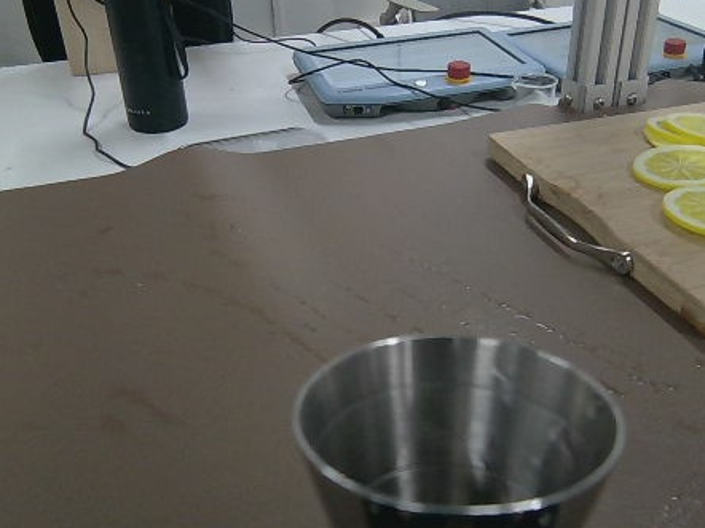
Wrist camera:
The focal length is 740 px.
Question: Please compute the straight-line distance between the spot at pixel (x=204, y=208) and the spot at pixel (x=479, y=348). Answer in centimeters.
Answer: A straight line from the spot at pixel (x=204, y=208) to the spot at pixel (x=479, y=348) would be 33.2 centimeters long.

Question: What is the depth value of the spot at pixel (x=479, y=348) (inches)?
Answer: In camera coordinates, the spot at pixel (x=479, y=348) has a depth of 7.5 inches.

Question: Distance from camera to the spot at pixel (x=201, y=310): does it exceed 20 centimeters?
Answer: yes

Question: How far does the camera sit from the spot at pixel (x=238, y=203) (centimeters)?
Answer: From the lens, the spot at pixel (x=238, y=203) is about 49.7 centimeters away.

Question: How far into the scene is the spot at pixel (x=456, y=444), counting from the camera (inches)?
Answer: The spot at pixel (x=456, y=444) sits 7.5 inches from the camera.

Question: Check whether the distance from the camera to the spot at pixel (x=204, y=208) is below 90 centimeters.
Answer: yes

